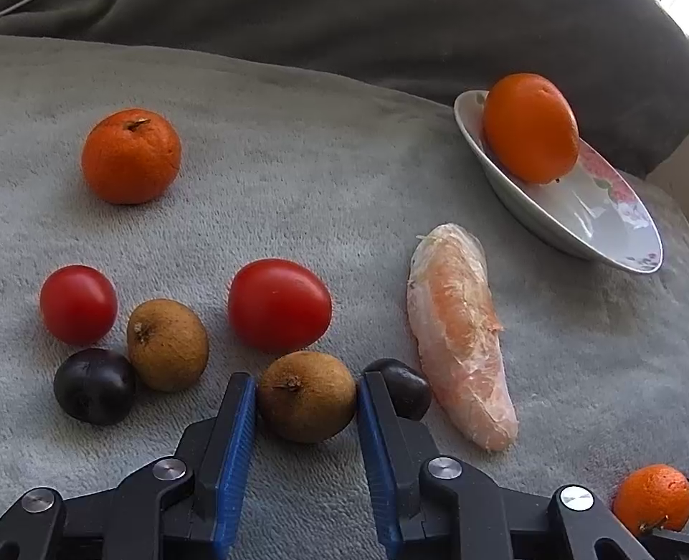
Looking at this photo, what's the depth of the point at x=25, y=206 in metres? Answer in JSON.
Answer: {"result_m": 0.139}
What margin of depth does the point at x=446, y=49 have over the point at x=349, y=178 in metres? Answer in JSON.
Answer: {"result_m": 0.107}
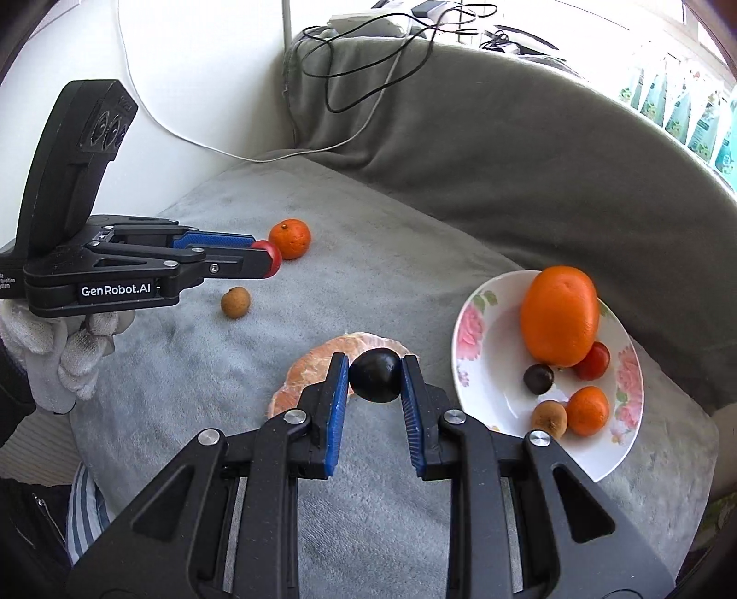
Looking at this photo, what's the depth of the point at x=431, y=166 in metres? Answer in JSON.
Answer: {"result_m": 0.307}
